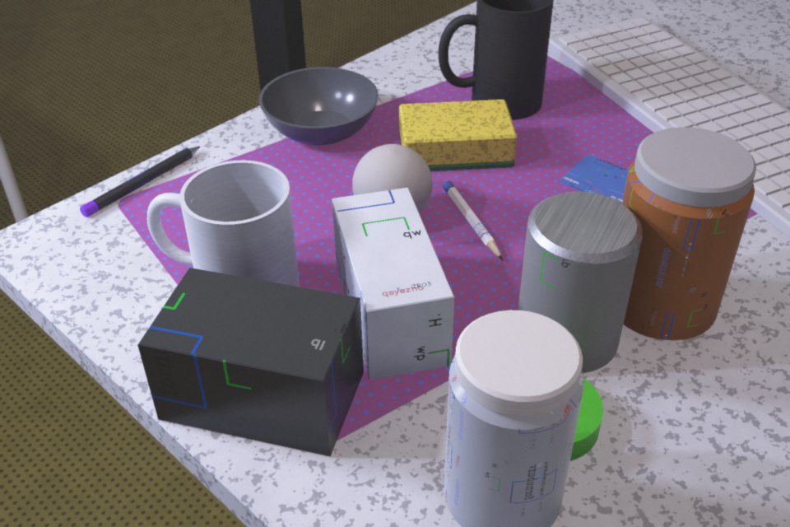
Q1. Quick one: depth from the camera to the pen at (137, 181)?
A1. 0.803 m

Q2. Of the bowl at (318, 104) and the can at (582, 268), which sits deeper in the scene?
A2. the bowl

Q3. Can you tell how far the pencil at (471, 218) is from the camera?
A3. 0.758 m

